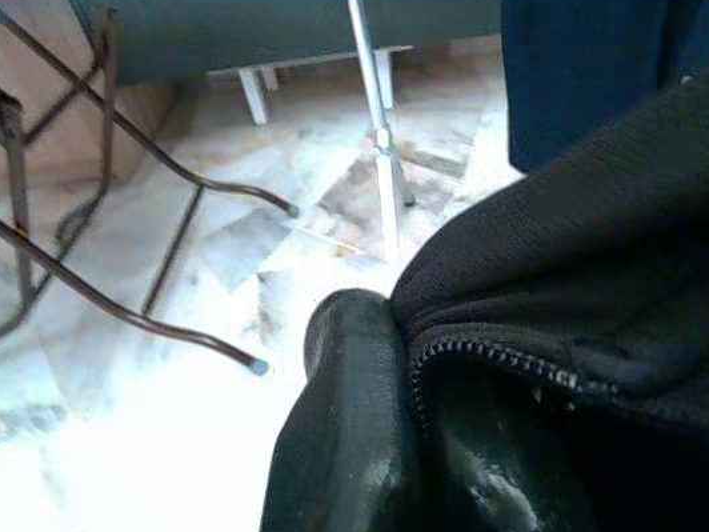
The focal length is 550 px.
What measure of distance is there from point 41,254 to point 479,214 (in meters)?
0.924

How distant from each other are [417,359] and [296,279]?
39.94 inches

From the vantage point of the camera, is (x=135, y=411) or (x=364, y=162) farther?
(x=364, y=162)

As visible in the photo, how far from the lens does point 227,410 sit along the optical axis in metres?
0.884

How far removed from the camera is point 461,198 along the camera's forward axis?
1.193 meters

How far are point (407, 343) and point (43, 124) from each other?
0.965 metres

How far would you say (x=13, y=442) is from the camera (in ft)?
2.994

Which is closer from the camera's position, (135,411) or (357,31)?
(357,31)

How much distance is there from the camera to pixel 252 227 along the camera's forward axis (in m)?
1.227

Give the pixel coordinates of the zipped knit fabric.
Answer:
[624,295]

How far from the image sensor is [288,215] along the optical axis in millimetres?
1237

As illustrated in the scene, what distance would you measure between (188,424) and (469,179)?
79.9 cm

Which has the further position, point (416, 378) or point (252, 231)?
point (252, 231)

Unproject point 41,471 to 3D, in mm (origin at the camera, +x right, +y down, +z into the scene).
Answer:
(-508, 334, 862)

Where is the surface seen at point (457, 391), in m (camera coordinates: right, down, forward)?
(0.012, 0.015, 0.062)

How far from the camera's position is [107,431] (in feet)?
2.941

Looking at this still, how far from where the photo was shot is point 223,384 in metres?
0.924

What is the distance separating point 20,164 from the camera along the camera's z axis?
2.621 ft
